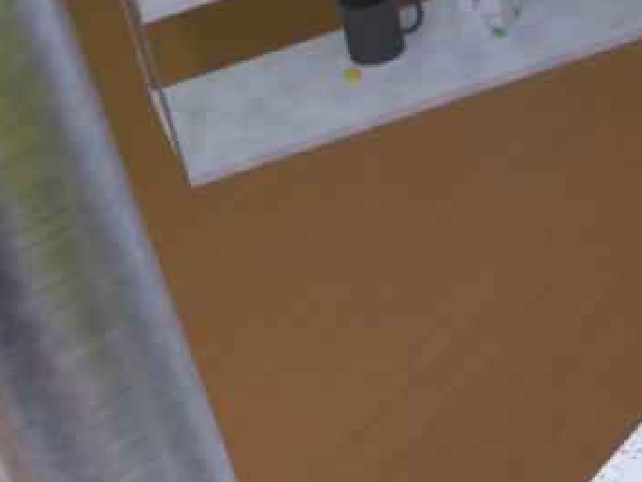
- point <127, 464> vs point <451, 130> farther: point <451, 130>
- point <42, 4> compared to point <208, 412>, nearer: point <42, 4>
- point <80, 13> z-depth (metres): 2.900
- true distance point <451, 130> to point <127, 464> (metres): 2.058
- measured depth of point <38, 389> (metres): 0.268
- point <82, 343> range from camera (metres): 0.266
